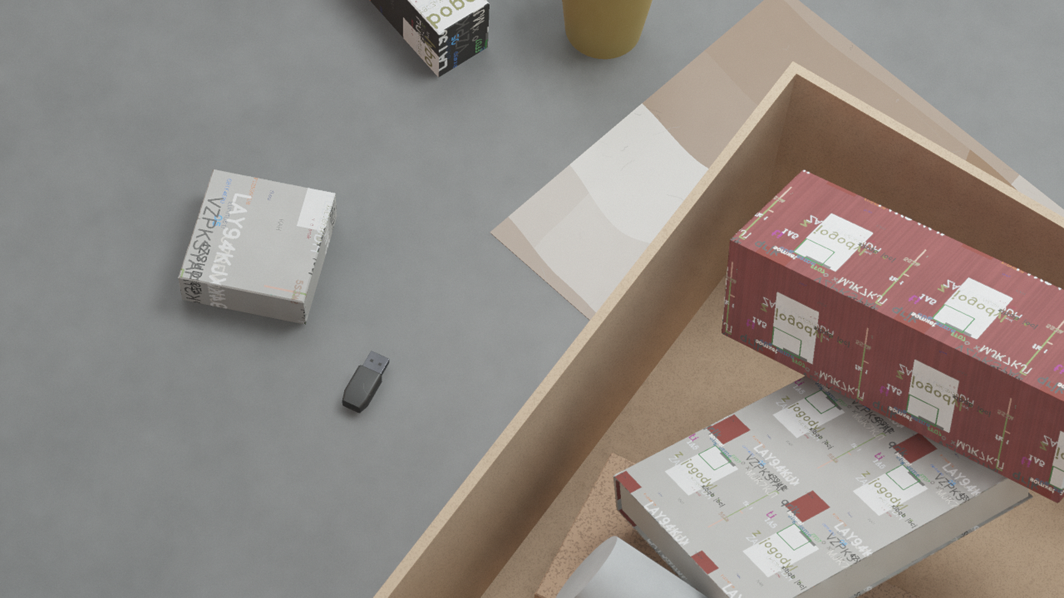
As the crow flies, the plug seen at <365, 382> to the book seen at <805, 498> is 0.29 metres.
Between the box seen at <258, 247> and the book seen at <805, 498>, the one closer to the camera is the book.
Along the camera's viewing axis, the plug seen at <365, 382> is 1.36 metres out.
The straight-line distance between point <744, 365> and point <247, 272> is 0.29 metres.
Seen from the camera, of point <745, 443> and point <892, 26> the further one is point <892, 26>.
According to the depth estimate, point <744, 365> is 1.39 metres from the camera.
